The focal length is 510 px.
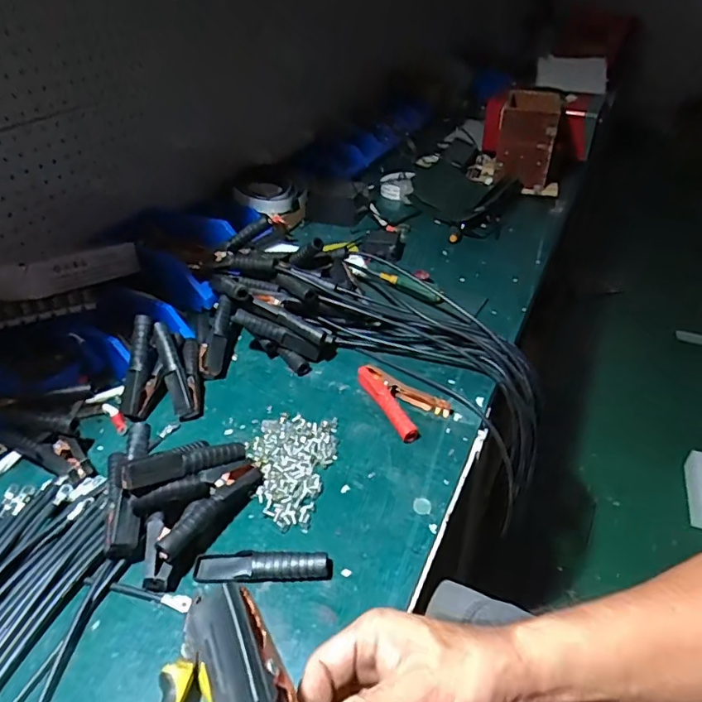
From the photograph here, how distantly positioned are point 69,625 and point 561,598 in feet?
3.765

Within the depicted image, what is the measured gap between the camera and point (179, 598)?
50.9 centimetres

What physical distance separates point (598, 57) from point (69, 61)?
2149 mm

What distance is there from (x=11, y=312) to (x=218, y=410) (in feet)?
1.045

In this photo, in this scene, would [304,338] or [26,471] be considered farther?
[304,338]

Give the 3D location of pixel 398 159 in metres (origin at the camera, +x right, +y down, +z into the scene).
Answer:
(0.134, -0.538, 1.438)

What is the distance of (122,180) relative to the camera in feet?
2.958

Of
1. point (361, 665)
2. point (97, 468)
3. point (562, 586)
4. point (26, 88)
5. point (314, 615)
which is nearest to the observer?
point (361, 665)

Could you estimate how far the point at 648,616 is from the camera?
32.2 cm

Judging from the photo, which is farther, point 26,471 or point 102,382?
point 102,382

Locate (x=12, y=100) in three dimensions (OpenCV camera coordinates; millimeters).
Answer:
(-470, -347, 710)

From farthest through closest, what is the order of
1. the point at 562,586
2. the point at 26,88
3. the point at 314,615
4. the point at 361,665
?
1. the point at 562,586
2. the point at 26,88
3. the point at 314,615
4. the point at 361,665

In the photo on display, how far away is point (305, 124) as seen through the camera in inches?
49.60

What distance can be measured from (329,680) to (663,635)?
0.673 ft

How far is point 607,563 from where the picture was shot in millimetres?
1318

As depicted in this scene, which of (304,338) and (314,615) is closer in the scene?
(314,615)

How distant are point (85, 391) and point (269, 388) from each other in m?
0.241

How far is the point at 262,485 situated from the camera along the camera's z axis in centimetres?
60.8

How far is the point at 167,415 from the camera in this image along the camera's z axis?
27.54 inches

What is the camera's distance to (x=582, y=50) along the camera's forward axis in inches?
76.98

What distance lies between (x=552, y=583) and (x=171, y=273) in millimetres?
1141

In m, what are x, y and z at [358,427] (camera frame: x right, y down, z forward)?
(0.009, 0.103, 0.686)

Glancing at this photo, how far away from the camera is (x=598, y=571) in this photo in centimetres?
130.4
